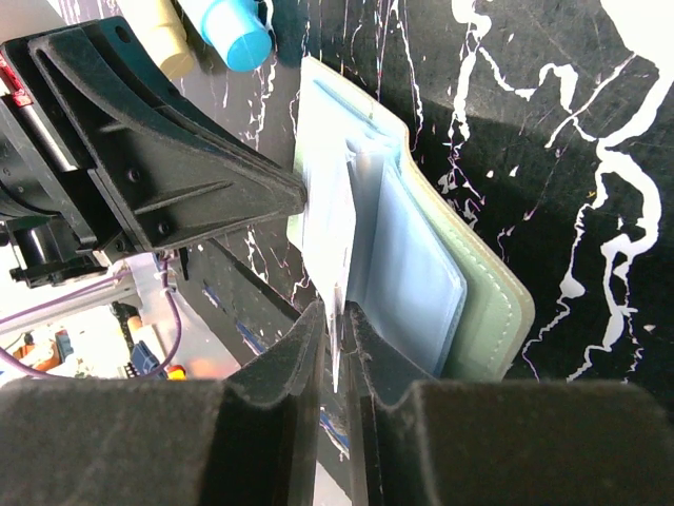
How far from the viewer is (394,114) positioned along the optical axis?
15.8 centimetres

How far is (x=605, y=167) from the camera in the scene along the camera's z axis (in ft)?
0.353

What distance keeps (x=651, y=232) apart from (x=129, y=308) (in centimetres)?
98.9

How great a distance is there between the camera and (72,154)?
16.9cm

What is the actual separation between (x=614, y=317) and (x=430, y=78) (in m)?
0.095

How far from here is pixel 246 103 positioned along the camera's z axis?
0.801ft

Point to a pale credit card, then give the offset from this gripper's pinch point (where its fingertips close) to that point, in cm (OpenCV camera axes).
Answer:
[333,227], offset (0.0, -3.2, 1.9)

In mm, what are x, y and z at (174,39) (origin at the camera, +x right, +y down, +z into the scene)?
(-105, -140, 263)

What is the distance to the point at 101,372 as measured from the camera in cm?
133.2

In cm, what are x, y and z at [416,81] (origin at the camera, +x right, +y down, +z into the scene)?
(2.8, -6.2, 14.6)

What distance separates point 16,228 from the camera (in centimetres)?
40.1

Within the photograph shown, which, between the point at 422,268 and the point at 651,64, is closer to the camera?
the point at 651,64

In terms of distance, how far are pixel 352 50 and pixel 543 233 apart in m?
0.103

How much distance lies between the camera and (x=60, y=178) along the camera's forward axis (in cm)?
17.7

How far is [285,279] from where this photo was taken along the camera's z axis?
0.906ft

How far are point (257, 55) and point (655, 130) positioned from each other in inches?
6.67

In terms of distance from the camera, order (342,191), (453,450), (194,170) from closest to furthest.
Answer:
1. (453,450)
2. (342,191)
3. (194,170)
